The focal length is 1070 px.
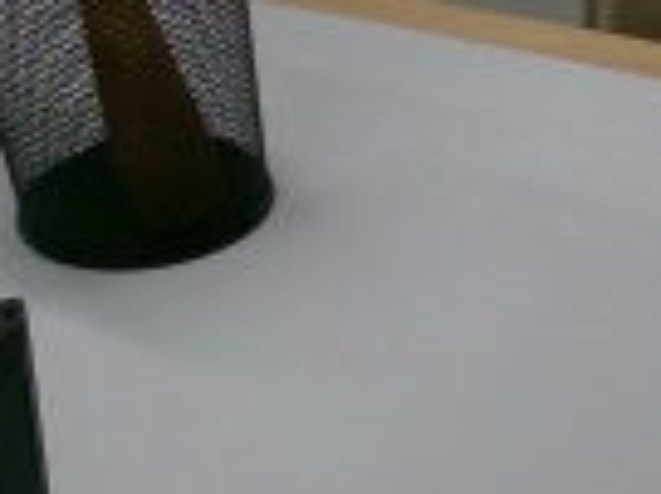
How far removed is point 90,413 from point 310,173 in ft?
0.447

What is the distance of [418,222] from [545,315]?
0.213 feet

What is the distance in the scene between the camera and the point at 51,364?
0.288m

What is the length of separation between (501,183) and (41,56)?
153 mm

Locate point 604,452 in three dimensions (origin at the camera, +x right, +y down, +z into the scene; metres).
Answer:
(0.064, 0.048, 0.242)

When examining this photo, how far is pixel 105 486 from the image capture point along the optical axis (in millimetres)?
246

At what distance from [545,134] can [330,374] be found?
160 mm

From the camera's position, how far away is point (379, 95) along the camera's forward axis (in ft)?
1.421

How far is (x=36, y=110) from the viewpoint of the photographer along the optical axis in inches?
11.99

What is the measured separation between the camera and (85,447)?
0.845 ft

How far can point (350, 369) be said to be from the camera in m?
0.278

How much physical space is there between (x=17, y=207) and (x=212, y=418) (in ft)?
0.455

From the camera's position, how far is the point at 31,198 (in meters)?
0.327

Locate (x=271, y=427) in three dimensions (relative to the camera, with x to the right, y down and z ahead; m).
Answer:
(-0.014, 0.044, 0.259)

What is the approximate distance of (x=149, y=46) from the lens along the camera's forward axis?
0.298 metres

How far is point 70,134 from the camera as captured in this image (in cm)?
30.7

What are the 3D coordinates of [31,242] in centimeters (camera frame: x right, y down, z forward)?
(-9.1, -0.1, 34.0)
